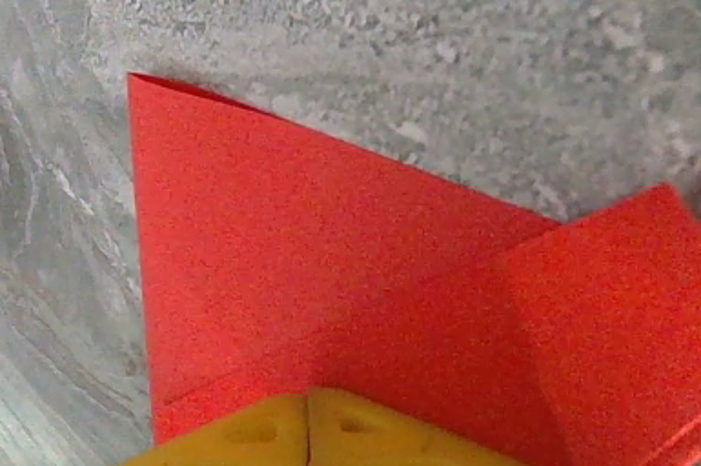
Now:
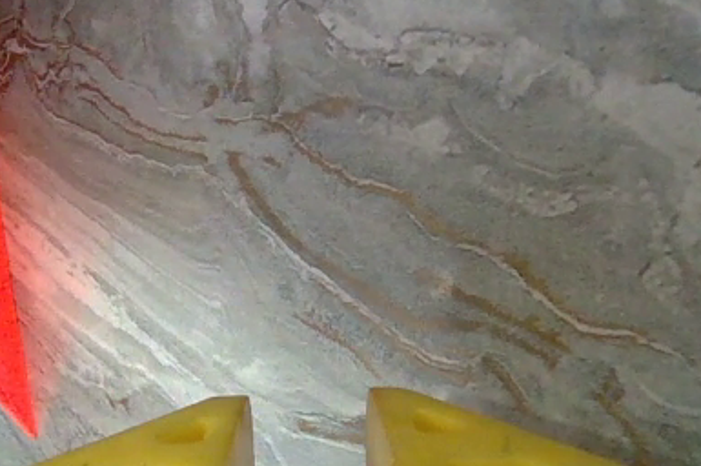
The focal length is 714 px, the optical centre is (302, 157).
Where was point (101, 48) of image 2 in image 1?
[46, 293]
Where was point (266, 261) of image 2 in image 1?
out of view
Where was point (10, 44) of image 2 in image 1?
out of view
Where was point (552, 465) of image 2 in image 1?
on the gripper
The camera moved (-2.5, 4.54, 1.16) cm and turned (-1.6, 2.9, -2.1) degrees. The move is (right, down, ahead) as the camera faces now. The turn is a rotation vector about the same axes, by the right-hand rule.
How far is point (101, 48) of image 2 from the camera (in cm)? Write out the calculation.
Same point in image 1: (46, 293)
Lens distortion: small
Without the rotation = (46, 293) rotated by (1.6, -2.9, 2.1) degrees = (1, 265)
Parallax in y = 265 - 48 = 217 px
Pixels from centre = 265 - 157 = 108 px
Depth = (focal length * move down - pixels from centre * move ahead) / parallax = (714 * 4.54 - 108 * 1.16) / 217 = (3241.56 - 125.28) / 217 = 3116.28 / 217 = 14.4 cm
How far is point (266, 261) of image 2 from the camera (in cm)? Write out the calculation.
Same point in image 1: out of view, so can't triangulate
Depth: about 12.3 cm
